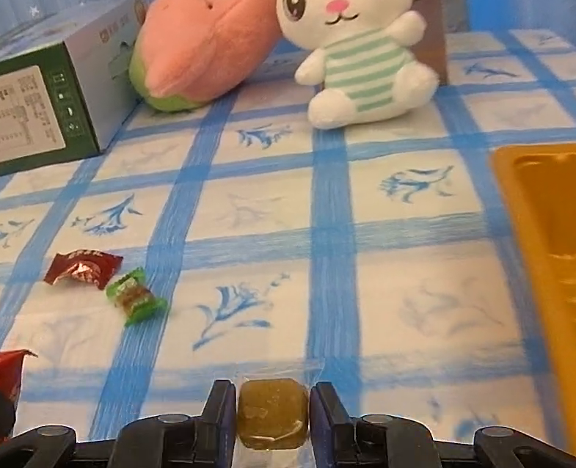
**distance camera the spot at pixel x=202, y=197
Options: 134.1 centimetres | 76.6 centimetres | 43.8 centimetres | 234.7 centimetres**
43.8 centimetres

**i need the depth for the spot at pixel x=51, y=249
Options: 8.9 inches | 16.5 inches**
16.5 inches

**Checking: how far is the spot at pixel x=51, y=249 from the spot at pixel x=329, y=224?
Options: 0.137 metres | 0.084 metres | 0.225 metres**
0.225 metres

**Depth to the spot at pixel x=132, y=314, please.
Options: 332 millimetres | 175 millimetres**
332 millimetres

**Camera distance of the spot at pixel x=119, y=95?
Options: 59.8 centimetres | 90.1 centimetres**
59.8 centimetres

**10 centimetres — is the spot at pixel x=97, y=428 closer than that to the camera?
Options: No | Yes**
No

